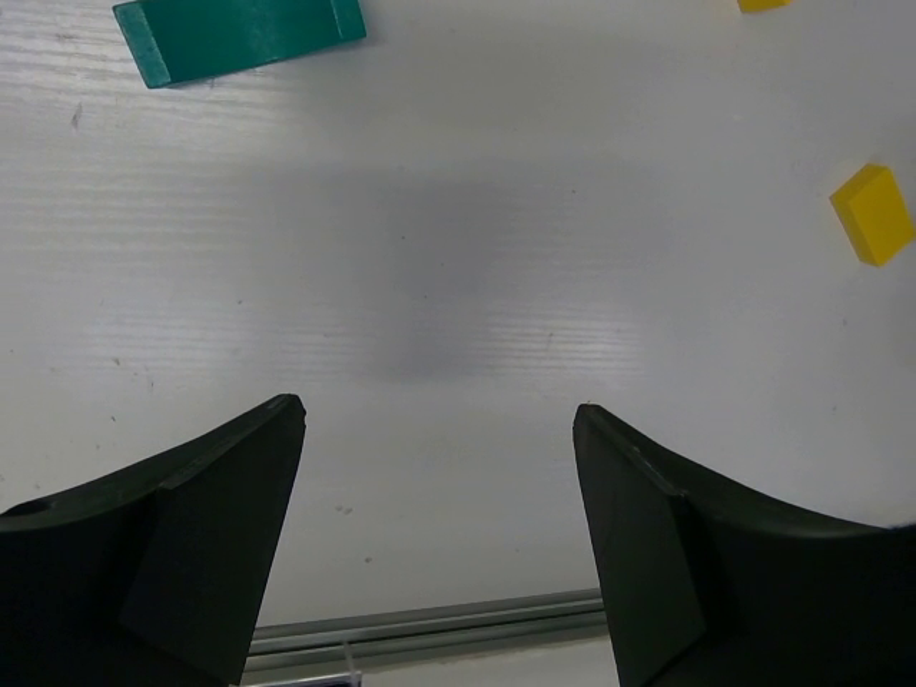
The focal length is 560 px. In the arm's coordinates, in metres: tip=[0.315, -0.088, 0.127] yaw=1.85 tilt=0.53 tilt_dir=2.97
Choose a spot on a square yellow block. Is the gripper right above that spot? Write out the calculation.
Square yellow block: pixel (869, 206)
Going straight down, the gripper lands at: (382, 285)
Error right in the picture ≈ 0.249 m
Error up in the picture ≈ 0.030 m
Picture right, in the arm's axes = (cos(yaw), sin(yaw)) = (cos(1.85), sin(1.85)) = (-0.276, 0.961)
Picture up, in the arm's axes = (-sin(yaw), cos(yaw)) = (-0.961, -0.276)
Move = error right × picture right + error up × picture up = 0.249 × (-0.276, 0.961) + 0.030 × (-0.961, -0.276) = (-0.098, 0.231) m
New position = tip + move = (0.315, -0.088) + (-0.098, 0.231) = (0.217, 0.143) m
Length of the move = √((-0.098)² + 0.231²) = 0.251 m
Lined up (within 0.02 m)? 0.251 ≥ 0.02, so no
